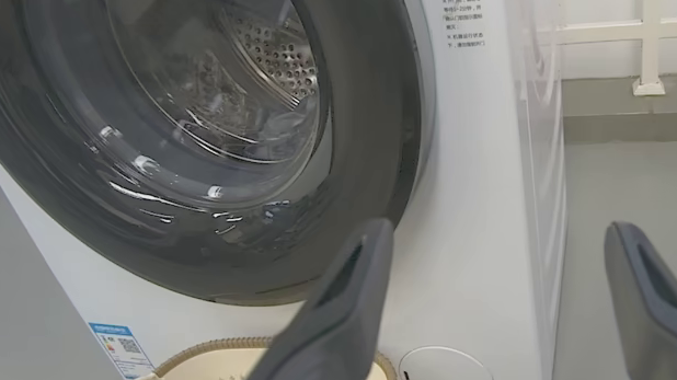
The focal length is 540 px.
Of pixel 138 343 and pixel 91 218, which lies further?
pixel 138 343

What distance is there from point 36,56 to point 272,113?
0.23 meters

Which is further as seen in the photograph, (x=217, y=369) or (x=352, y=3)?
(x=217, y=369)

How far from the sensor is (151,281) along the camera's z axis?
0.63 metres

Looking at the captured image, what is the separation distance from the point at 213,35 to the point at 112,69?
0.453ft

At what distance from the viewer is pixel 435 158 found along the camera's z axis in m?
0.45

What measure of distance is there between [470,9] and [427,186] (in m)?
0.16

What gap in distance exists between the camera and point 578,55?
114.8 centimetres

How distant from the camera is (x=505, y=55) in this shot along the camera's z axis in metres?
0.38

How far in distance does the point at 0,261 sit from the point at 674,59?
1.53 meters

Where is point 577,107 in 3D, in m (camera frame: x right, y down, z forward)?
(0.523, -0.178, 1.097)

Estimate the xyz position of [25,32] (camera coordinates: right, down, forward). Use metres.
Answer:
(-0.277, -0.145, 0.555)

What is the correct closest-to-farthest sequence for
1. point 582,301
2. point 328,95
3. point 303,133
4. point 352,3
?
point 352,3 → point 328,95 → point 303,133 → point 582,301

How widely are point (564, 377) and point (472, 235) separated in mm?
277

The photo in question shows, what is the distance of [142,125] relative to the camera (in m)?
0.61

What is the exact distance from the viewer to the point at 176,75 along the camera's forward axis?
55.2cm

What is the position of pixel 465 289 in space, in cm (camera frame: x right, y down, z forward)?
(11.9, 9.6, 50.2)

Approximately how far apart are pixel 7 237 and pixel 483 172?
127.8 cm

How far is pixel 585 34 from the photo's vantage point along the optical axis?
1.09 m

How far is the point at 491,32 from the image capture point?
1.220 feet

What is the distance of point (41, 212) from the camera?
0.69 metres

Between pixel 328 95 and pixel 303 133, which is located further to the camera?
pixel 303 133

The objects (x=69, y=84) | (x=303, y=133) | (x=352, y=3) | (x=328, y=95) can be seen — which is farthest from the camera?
(x=69, y=84)
